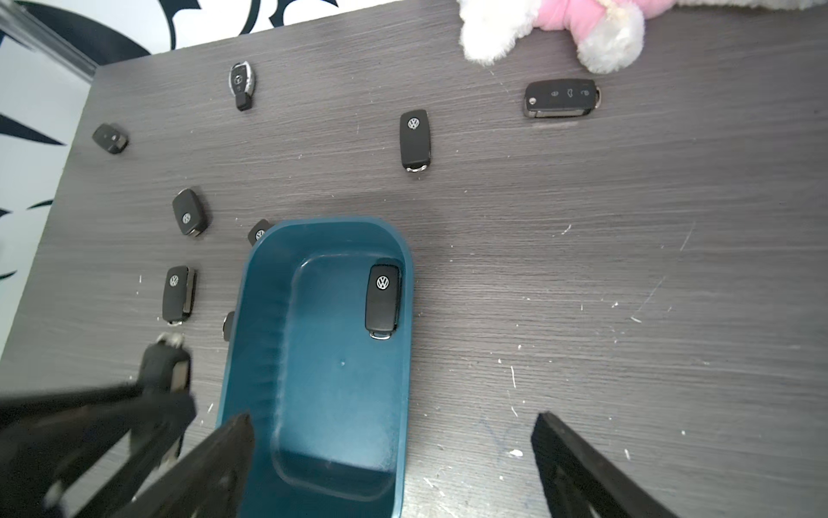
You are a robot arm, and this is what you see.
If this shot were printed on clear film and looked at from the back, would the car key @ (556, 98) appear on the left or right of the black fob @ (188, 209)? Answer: left
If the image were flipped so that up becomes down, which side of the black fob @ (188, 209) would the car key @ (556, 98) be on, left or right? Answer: right
